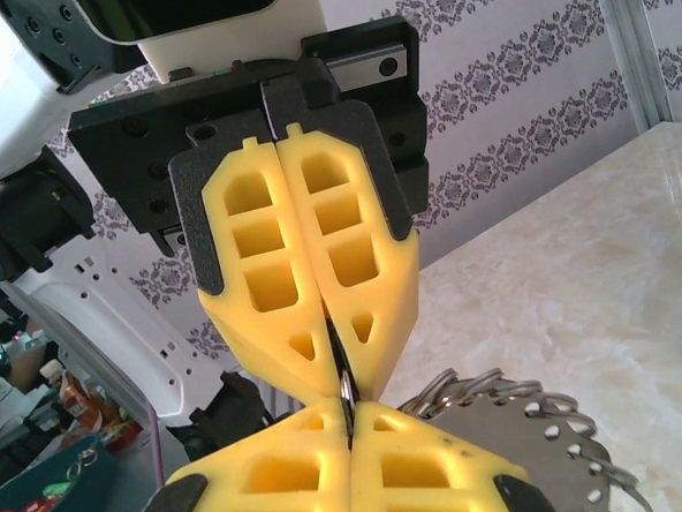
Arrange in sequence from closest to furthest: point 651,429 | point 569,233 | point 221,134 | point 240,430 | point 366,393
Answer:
point 366,393 → point 221,134 → point 651,429 → point 240,430 → point 569,233

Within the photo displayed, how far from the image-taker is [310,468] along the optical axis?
0.237 ft

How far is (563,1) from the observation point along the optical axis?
69.1 centimetres

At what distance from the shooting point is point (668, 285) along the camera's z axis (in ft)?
1.473

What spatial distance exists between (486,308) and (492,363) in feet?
0.330

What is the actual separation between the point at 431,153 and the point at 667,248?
1.208 ft

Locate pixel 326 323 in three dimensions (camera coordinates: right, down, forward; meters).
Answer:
(-0.003, 0.015, 0.099)

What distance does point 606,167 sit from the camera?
27.64 inches

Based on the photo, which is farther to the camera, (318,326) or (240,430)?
(240,430)

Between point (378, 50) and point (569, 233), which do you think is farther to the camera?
point (569, 233)

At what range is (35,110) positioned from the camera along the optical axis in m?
0.254

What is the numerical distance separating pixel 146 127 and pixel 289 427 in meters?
0.089

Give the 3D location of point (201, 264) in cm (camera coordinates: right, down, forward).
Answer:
(-3.1, 0.2, 10.2)

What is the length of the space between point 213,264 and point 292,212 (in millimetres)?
21

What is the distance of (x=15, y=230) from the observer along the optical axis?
36.6 cm

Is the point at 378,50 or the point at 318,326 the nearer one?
the point at 318,326

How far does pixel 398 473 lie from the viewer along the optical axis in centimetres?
7.3

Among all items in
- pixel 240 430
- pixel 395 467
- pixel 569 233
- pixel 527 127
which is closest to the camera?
pixel 395 467

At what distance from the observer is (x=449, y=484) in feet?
0.219

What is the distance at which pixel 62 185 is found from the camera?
0.392m

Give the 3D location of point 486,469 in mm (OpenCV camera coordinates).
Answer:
(21, 31, 64)

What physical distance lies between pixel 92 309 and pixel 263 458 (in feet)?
1.284

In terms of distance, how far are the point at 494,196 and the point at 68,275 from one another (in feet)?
2.128
